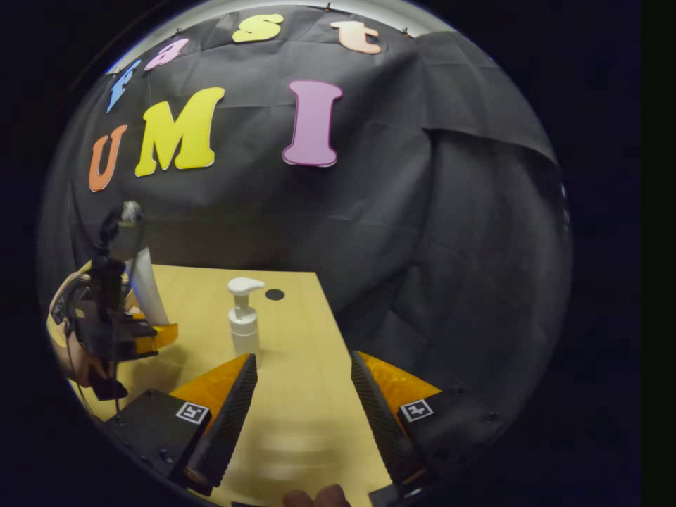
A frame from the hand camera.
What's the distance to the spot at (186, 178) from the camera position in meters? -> roughly 0.619 meters
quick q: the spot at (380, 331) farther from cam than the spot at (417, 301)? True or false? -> true
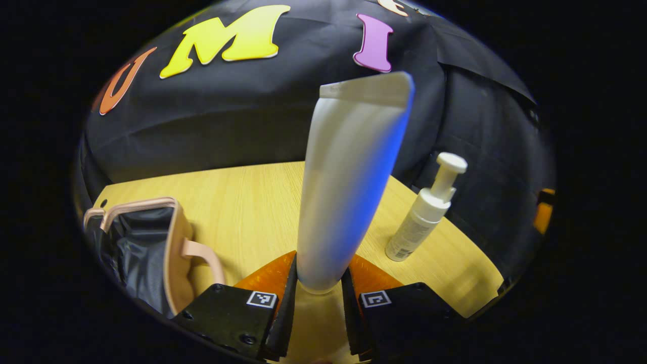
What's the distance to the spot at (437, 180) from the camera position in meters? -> roughly 0.140 meters
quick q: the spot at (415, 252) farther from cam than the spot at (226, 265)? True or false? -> true
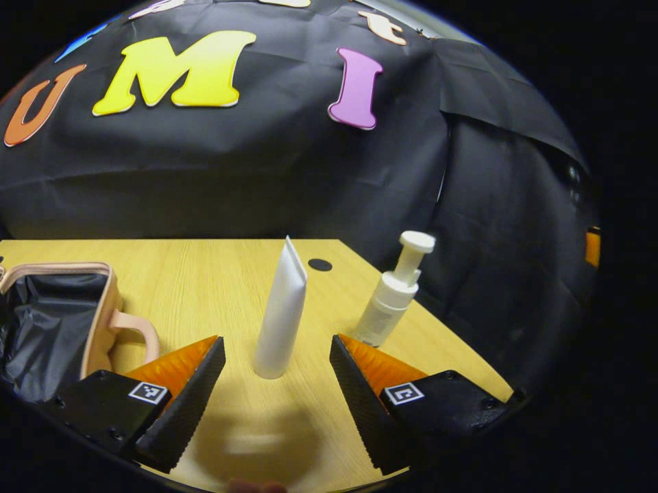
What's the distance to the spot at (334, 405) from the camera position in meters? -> roughly 0.166 meters
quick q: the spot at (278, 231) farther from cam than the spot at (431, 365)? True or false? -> true
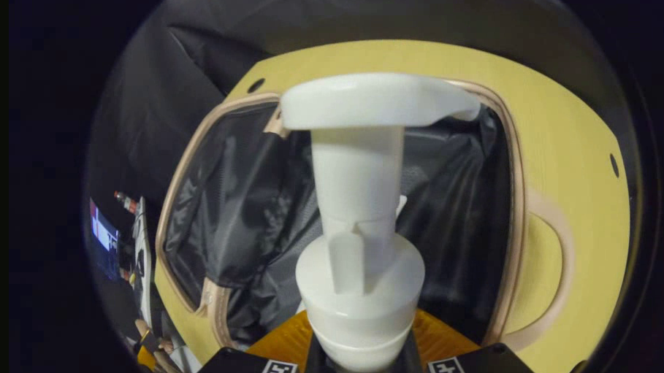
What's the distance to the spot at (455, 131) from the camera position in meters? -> roughly 0.235 meters
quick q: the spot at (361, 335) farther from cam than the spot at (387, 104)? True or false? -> true
